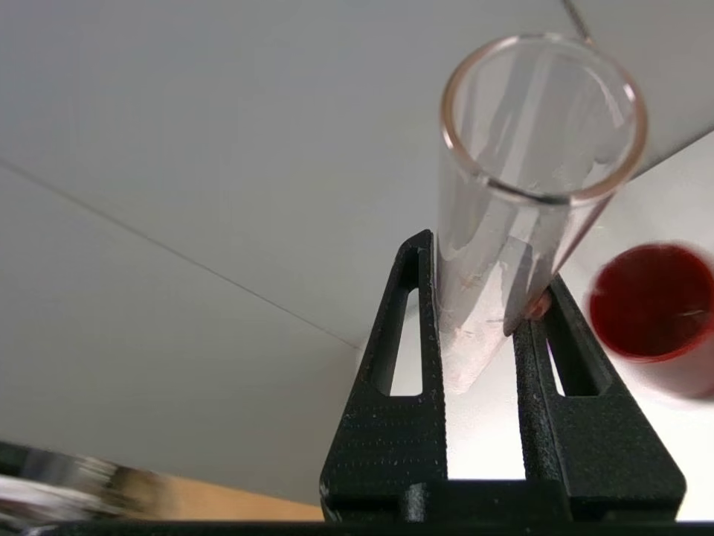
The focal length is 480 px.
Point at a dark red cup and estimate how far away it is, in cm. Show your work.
Position in the image: (662, 318)
Edge pixels: (631, 248), (694, 396)
Span in the image = sqrt((694 - 631)^2 + (396 - 248)^2) = 161 px
Real span ≈ 11.2 cm
Depth = focal length * real span / span in the image = 480 * 11.2 / 161 = 33.4 cm
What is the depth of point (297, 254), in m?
0.50
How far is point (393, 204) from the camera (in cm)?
46.6
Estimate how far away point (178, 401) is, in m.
0.67
